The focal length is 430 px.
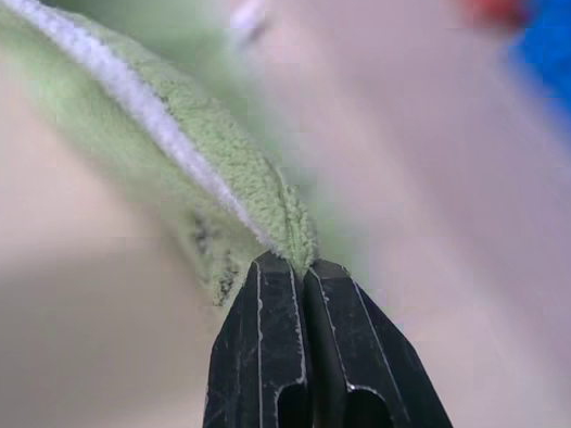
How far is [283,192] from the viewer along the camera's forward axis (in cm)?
9.8

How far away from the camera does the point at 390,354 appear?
6.5cm

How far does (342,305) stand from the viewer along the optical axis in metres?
0.073

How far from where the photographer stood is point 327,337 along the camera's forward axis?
0.221 feet

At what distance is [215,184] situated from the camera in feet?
0.330

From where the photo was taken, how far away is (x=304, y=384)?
0.193ft

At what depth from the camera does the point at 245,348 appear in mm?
64

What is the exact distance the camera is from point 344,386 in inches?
2.38

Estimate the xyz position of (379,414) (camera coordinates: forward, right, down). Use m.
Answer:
(0.059, 0.013, 0.028)

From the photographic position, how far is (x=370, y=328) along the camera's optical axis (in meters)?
0.069
